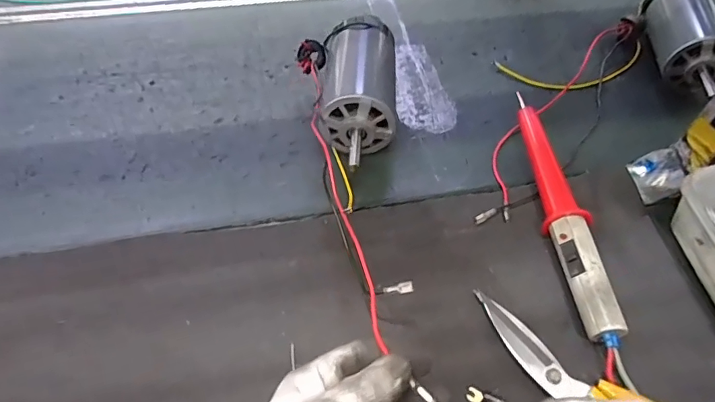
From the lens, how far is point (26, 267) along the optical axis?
16.70 inches

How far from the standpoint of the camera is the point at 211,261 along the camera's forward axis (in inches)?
17.09

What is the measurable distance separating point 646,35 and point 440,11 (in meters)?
0.29

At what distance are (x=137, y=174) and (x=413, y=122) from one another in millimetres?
312

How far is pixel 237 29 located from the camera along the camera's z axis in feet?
2.19

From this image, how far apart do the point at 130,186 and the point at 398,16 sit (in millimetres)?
441

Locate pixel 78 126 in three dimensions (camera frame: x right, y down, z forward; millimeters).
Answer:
(-324, -86, 556)

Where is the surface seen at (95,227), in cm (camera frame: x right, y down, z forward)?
(-24.6, 2.5, 45.3)

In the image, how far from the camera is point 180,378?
14.84 inches

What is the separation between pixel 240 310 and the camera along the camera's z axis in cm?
40.8

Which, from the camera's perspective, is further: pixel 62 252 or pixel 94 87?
pixel 94 87

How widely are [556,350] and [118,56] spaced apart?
0.62 metres

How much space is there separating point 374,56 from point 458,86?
130 millimetres

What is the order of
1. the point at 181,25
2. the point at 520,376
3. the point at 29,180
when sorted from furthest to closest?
the point at 181,25 → the point at 29,180 → the point at 520,376

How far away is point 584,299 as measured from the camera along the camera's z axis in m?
0.39

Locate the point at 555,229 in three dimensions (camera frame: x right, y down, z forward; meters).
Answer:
(0.177, 0.026, 0.419)

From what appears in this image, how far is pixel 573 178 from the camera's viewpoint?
0.49 metres

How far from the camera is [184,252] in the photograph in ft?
1.44

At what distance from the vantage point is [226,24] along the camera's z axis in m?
0.67

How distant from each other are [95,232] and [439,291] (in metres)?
0.32

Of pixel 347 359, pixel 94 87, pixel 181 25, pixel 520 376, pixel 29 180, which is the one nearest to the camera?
pixel 347 359

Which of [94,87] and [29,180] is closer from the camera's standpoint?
[29,180]

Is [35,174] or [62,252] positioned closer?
[62,252]
